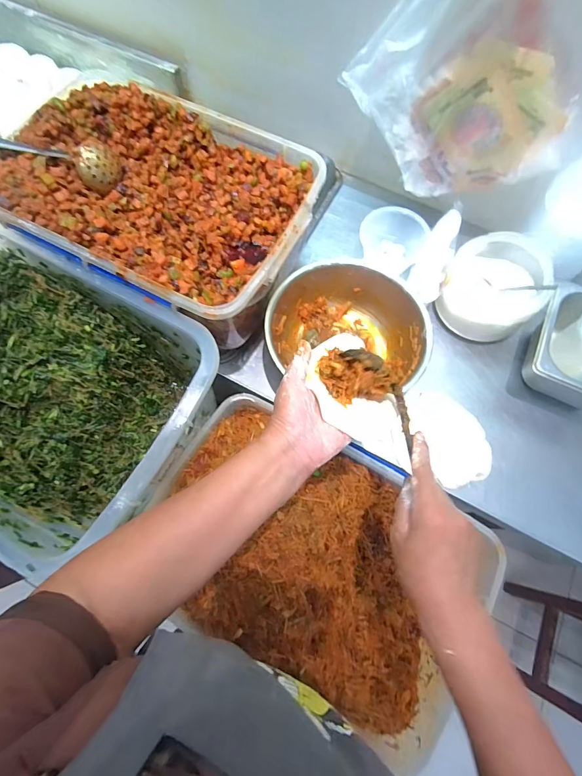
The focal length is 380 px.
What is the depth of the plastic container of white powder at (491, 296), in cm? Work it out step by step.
Opposite edges: (437, 297), (550, 297)
Actual size ≈ 18.2 cm
Apparent size = 550 - 437 = 113 px
Depth = focal length · actual size / apparent size = 380 · 18.2 / 113 = 61.2 cm
